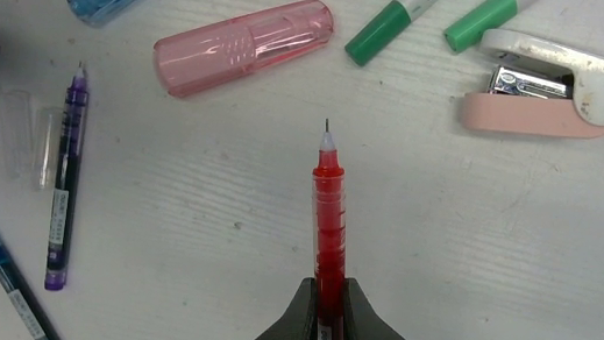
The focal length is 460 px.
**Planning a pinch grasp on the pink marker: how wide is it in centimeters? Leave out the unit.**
2.5

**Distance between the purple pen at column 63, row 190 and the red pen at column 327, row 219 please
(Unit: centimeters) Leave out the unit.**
17.6

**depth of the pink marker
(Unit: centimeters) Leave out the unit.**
20.6

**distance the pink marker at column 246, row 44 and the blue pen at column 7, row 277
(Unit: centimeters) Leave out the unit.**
18.4

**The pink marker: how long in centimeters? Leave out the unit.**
8.5

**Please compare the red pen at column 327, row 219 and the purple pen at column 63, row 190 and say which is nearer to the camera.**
red pen

